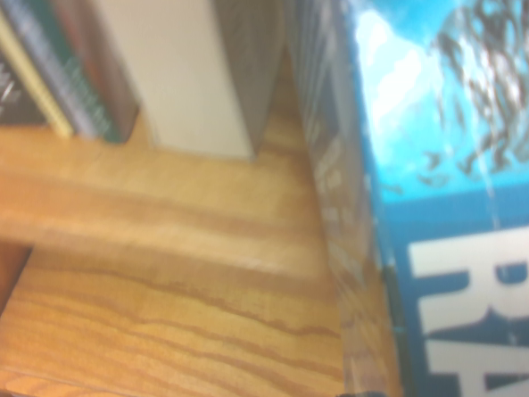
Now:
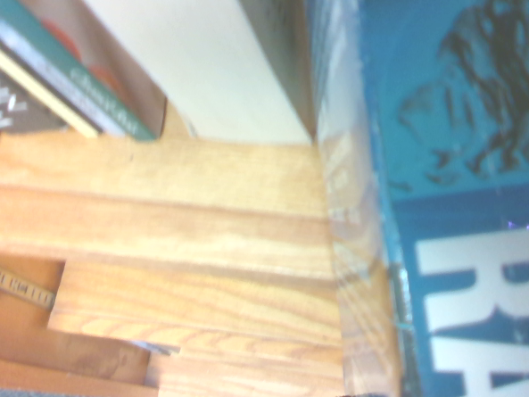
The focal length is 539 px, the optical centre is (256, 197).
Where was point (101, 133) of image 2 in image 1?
[75, 133]
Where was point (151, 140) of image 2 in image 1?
[117, 144]
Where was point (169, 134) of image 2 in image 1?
[134, 142]
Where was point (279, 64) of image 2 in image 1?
[230, 81]
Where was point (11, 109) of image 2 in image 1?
[5, 97]
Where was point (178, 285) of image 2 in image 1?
[112, 350]
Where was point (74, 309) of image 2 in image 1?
[0, 364]
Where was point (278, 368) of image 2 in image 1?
out of view
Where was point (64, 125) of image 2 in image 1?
[46, 121]
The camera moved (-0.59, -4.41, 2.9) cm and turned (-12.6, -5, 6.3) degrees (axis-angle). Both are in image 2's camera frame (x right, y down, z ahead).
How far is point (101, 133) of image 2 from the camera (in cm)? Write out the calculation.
Same point in image 1: (75, 133)
Lens distortion: small
With the camera's turn undone = (75, 133) rotated by (12.6, 5, -6.3) degrees = (106, 30)
Parallax in y = 30 - 133 = -103 px
Pixels from centre = 30 - 197 = -167 px
Depth = (focal length · move down - pixels from centre · move ahead) / parallax = (539 · (-4.41) - (-167) · 2.9) / (-103) = (-2376.99 - (-484.3)) / (-103) = -1892.69 / (-103) = 18.4 cm
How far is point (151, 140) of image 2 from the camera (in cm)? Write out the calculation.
Same point in image 1: (117, 144)
Lens distortion: small
With the camera's turn undone = (117, 144) rotated by (12.6, 5, -6.3) degrees = (150, 36)
Parallax in y = 36 - 140 = -104 px
Pixels from centre = 36 - 197 = -161 px
Depth = (focal length · move down - pixels from centre · move ahead) / parallax = (539 · (-4.41) - (-161) · 2.9) / (-104) = (-2376.99 - (-466.9)) / (-104) = -1910.09 / (-104) = 18.4 cm
